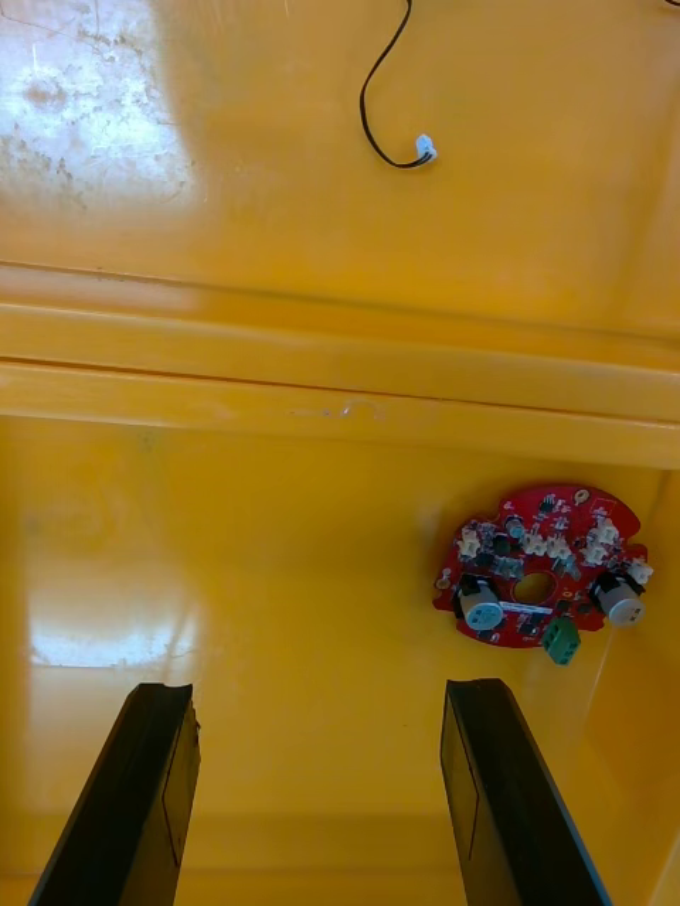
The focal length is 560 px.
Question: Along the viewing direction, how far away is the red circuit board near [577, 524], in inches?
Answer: 9.3 in

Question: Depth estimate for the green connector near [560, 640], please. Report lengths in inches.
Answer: 10.1 in

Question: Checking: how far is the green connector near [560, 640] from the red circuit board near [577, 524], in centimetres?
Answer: 6.0 cm

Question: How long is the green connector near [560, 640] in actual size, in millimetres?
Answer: 20 mm

